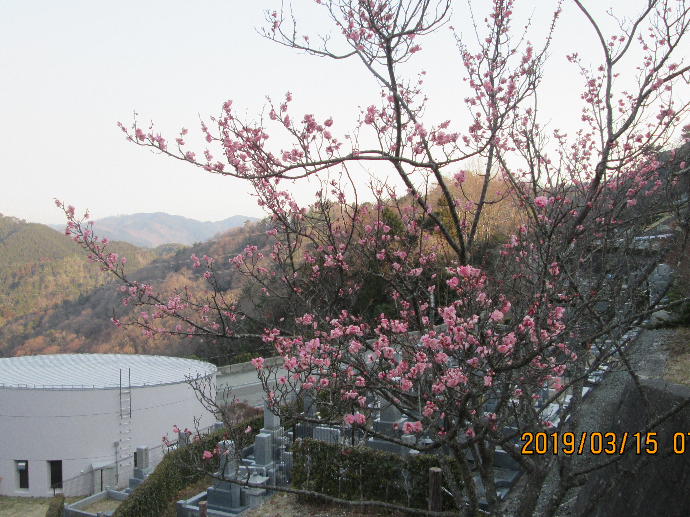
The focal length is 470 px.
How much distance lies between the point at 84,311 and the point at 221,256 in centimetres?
2327

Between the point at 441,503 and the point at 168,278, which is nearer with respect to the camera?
the point at 441,503

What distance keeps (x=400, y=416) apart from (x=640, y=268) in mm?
5329

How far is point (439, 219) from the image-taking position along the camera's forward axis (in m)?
2.74

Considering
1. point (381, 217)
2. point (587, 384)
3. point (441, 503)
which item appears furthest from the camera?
point (587, 384)

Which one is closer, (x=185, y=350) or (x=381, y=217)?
(x=381, y=217)

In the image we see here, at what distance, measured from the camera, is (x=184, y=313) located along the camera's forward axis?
4062mm

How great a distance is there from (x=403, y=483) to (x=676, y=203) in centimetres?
529

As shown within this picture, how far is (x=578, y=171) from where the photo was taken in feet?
14.7

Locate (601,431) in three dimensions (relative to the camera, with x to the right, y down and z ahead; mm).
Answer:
(2812, 1896, 5221)

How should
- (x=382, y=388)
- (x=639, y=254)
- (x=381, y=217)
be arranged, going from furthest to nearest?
(x=639, y=254)
(x=381, y=217)
(x=382, y=388)

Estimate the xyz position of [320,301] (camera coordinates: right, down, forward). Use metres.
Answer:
(-0.23, 0.39, 4.30)

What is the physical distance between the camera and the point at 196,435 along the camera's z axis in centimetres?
1077

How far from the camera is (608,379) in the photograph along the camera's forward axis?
10.0 metres

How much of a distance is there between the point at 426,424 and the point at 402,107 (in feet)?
6.57

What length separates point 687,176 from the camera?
390cm

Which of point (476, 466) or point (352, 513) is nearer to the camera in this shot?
point (476, 466)

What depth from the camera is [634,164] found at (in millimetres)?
4105

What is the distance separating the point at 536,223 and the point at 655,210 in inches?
85.0

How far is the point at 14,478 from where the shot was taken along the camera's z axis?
13747mm

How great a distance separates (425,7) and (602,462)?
289 cm

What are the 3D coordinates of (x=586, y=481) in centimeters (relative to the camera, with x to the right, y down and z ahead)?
(158, 146, 311)

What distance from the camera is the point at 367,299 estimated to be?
14194 millimetres
